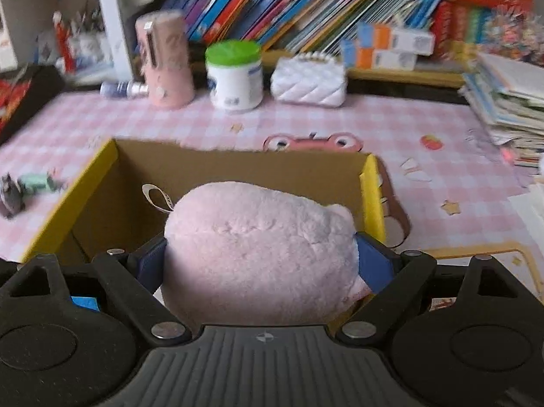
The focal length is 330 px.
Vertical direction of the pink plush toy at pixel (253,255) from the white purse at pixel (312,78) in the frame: down
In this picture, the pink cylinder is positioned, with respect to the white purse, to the left.
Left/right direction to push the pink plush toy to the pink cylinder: left.
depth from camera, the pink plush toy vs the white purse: closer
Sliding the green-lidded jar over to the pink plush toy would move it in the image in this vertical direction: down.
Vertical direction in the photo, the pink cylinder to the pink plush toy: down.
